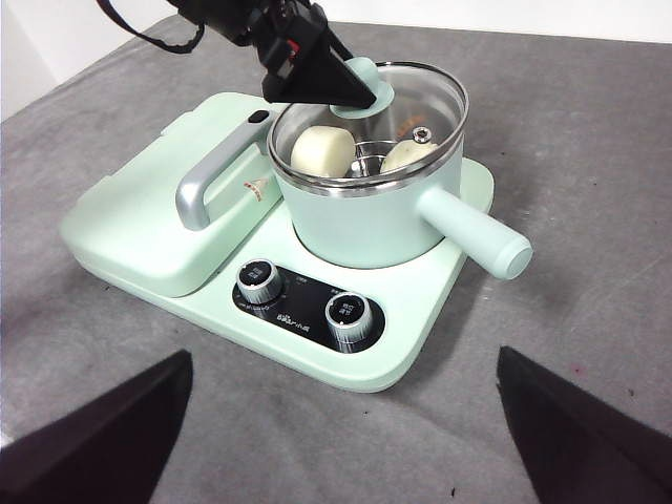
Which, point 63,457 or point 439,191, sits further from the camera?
point 439,191

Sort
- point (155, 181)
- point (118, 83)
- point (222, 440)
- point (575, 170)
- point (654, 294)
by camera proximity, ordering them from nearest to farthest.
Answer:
point (222, 440)
point (654, 294)
point (155, 181)
point (575, 170)
point (118, 83)

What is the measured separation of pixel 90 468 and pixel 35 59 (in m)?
1.661

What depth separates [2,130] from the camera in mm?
774

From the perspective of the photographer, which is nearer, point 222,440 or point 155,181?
point 222,440

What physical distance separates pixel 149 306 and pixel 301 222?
0.649 feet

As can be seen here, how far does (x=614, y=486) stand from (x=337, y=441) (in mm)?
297

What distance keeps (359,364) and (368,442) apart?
0.064 m

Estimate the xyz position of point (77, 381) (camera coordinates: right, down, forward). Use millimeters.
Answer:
(-237, 117, 423)

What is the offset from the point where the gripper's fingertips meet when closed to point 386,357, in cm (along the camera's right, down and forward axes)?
(2.9, 4.5, 20.6)

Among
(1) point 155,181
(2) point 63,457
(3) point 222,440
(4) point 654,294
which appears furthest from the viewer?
(1) point 155,181

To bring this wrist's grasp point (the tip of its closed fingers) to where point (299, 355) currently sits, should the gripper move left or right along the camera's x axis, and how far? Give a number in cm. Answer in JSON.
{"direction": "left", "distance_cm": 3.3}

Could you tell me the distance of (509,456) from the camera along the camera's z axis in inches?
12.82

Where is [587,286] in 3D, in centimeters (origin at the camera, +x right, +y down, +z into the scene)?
(20.7, 3.0, 40.6)

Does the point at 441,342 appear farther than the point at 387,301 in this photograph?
Yes

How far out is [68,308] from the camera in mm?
484

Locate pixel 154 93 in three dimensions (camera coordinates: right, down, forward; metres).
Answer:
(-0.309, -0.256, 0.777)

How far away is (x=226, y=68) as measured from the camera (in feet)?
2.627

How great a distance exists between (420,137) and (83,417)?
12.81 inches

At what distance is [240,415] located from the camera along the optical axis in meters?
0.376

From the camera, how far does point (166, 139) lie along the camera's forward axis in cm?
51.0

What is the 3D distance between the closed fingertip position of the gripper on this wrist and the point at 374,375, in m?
0.208

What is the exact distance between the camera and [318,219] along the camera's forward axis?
14.09 inches

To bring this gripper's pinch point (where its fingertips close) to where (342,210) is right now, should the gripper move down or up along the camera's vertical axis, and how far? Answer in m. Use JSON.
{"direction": "up", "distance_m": 0.059}

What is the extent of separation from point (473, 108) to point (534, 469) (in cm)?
56.8

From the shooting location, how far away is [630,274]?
1.333ft

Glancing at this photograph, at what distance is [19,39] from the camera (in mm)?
1323
